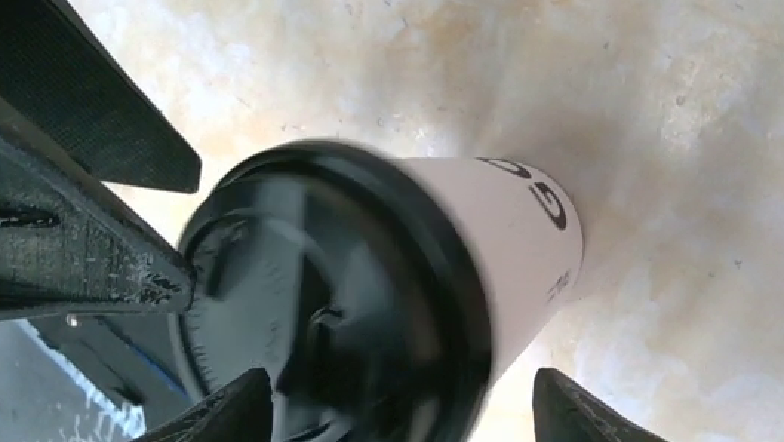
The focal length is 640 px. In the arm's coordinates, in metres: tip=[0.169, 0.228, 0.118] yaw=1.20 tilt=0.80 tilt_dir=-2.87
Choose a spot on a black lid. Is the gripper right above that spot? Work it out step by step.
Black lid: at (338, 291)
Spot straight below the gripper: (402, 380)
Error right in the image ≈ -0.005 m
Error up in the image ≈ 0.024 m
Image right, in the arm's axes = (cos(yaw), sin(yaw)) = (cos(1.20), sin(1.20)) = (0.362, 0.932)
Image up, in the arm's axes = (-sin(yaw), cos(yaw)) = (-0.932, 0.362)
Move = error right × image right + error up × image up = -0.005 × (0.362, 0.932) + 0.024 × (-0.932, 0.362) = (-0.024, 0.004) m
New position = tip + move = (0.169, 0.228) + (-0.024, 0.004) = (0.145, 0.232) m
Distance to move = √((-0.024)² + 0.004²) = 0.024 m
Lined up (within 0.02 m)? 0.024 ≥ 0.02, so no
